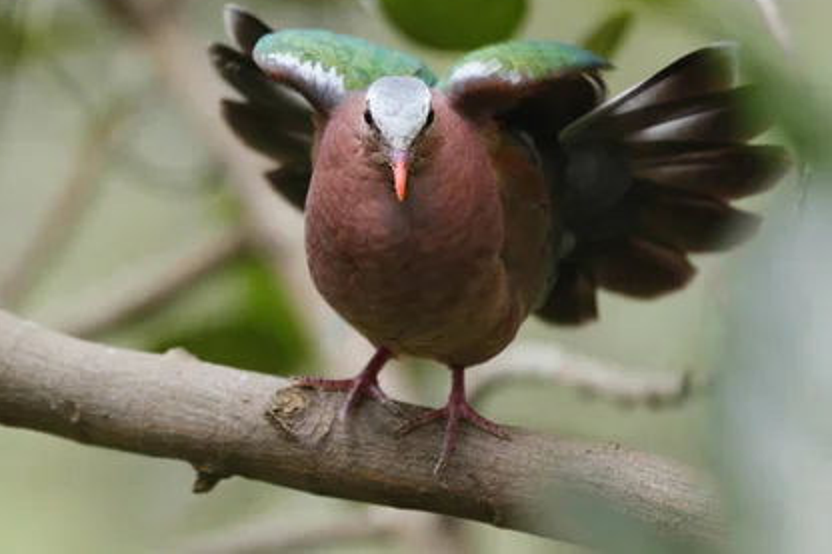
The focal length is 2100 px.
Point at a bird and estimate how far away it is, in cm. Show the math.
Location: (489, 185)
Opposite edges: (265, 177), (769, 189)
Size in the image = √((769 − 265)² + (189 − 177)²) = 504 px
True size ≈ 17.0 cm
Depth = focal length × true size ÷ size in the image = 2100 × 17.0 ÷ 504 = 70.8 cm
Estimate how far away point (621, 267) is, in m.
0.801
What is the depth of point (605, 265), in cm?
80.7
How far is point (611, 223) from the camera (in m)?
0.788
